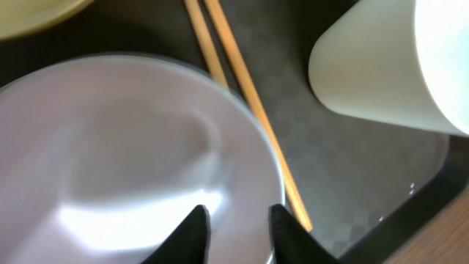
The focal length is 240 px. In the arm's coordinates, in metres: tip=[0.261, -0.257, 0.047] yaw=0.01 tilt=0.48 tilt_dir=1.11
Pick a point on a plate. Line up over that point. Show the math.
Plate: pixel (133, 144)
Where the gripper would land: (217, 189)
Offset right in the picture ~ -0.045 m
Offset up in the picture ~ 0.026 m
Picture right, in the arm's axes = (cos(yaw), sin(yaw)) = (cos(0.01), sin(0.01)) = (1.000, 0.010)
Picture up, in the arm's axes = (-sin(yaw), cos(yaw)) = (-0.010, 1.000)
Move = offset right * picture right + offset up * picture up = -0.045 * (1.000, 0.010) + 0.026 * (-0.010, 1.000) = (-0.045, 0.026) m
Target = tip + move = (0.261, -0.257) + (-0.045, 0.026) = (0.216, -0.231) m
Length of the move = sqrt((-0.045)**2 + 0.026**2) = 0.052 m
Lined up before the move (within 0.02 m)? 0.052 >= 0.02, so no
